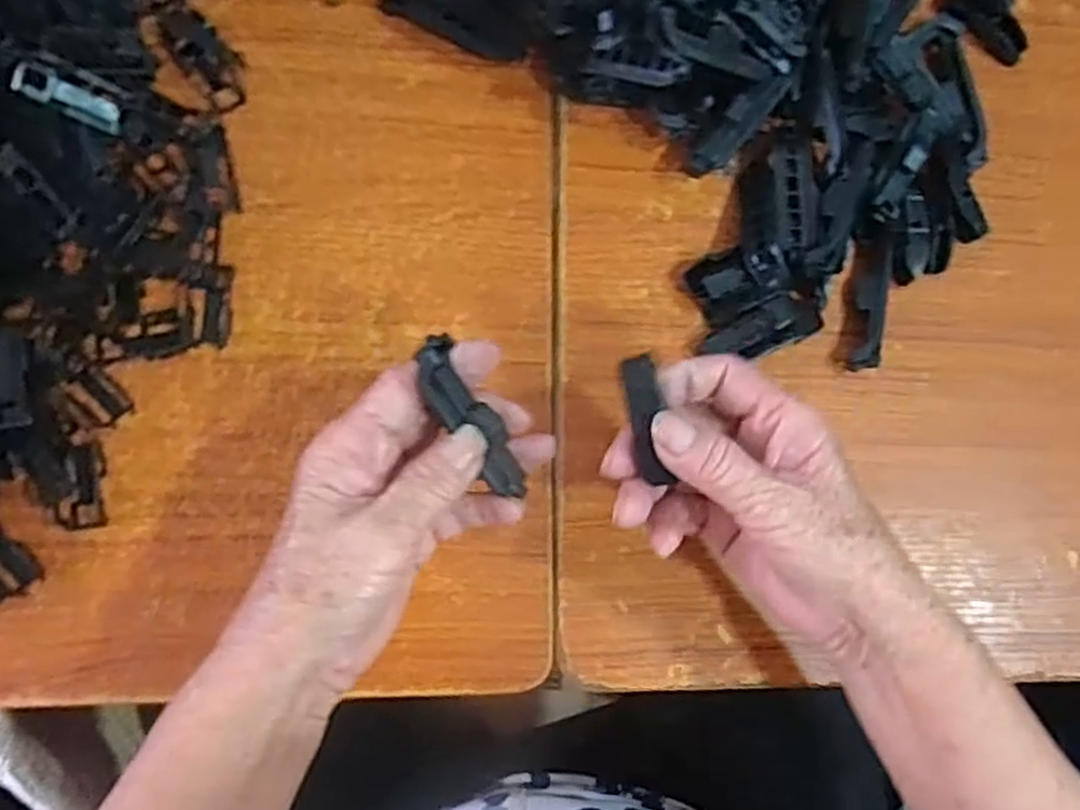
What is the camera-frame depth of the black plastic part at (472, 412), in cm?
32.1
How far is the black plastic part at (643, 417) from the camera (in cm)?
31.6
